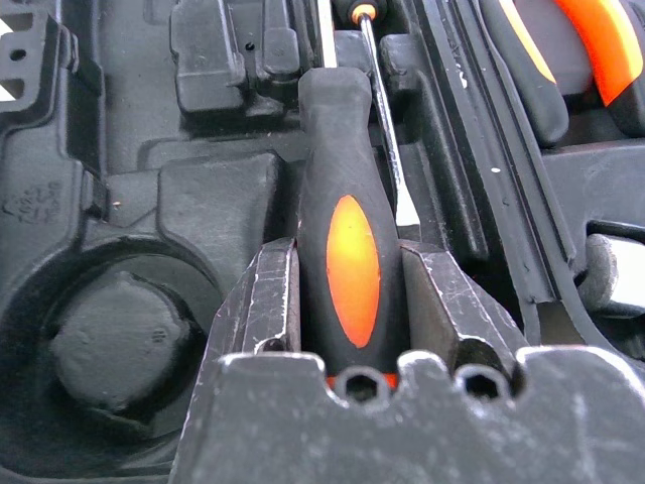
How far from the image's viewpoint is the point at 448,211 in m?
0.12

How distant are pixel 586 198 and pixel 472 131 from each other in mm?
38

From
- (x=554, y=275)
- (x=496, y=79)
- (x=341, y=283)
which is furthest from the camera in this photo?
(x=496, y=79)

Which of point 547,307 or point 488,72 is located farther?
point 488,72

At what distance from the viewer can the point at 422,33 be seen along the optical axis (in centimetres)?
13.3

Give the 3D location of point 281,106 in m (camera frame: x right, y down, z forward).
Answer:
(-0.013, -0.046, 0.134)

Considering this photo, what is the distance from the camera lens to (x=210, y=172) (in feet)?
0.37

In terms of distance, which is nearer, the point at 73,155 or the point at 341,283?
the point at 341,283

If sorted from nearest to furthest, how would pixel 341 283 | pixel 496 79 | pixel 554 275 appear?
pixel 341 283, pixel 554 275, pixel 496 79

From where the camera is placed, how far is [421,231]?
0.12 metres

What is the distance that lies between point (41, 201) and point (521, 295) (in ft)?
0.42

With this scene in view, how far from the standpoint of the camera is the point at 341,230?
86 millimetres

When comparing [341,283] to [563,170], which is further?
[563,170]

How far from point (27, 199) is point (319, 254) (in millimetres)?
85

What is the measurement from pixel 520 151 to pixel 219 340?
101 millimetres

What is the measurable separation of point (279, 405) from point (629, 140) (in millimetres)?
139

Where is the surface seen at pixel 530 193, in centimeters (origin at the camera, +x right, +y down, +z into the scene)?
(5.9, -1.4, 11.2)

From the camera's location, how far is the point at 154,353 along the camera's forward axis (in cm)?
9.5

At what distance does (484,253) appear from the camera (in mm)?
107

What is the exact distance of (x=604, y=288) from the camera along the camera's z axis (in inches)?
4.27

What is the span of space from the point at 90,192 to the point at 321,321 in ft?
0.26

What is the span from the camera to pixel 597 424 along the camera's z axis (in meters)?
0.04

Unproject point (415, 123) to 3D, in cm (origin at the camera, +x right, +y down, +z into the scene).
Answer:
(3.1, -3.9, 12.9)
